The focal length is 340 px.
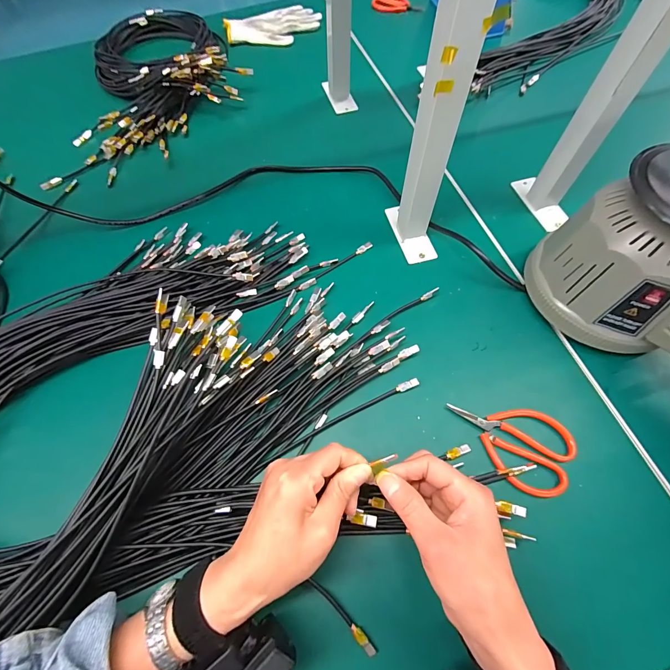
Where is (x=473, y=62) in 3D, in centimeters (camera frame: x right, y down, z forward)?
(10.9, -21.5, 27.1)

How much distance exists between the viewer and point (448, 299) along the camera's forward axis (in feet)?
1.31

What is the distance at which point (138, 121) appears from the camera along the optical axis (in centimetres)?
56.8

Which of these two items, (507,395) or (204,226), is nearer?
(507,395)

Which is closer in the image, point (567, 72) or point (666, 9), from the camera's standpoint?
point (666, 9)

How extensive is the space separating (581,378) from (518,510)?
6.48 inches

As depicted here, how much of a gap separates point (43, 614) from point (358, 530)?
0.23 m

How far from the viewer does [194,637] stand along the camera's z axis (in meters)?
0.21

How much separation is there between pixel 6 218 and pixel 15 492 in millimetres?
417

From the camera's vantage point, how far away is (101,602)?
237mm

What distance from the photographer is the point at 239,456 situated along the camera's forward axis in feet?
1.06

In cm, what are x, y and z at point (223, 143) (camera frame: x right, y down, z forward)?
(-19.3, -32.8, 57.7)

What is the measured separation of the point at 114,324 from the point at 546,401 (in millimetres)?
484

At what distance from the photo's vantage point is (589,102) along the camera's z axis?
0.36 m

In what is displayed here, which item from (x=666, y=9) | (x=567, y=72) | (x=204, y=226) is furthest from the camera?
(x=567, y=72)

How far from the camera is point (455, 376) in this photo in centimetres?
36.0

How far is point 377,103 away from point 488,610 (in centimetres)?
69.3

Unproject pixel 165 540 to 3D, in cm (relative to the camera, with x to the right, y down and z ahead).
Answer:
(-14.5, 17.6, 28.3)

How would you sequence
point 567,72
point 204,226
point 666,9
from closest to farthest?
1. point 666,9
2. point 204,226
3. point 567,72

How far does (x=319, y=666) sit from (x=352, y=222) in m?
0.47

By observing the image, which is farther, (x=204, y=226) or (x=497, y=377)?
(x=204, y=226)

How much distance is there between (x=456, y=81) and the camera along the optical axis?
0.28m

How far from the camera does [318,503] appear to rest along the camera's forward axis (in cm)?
23.4
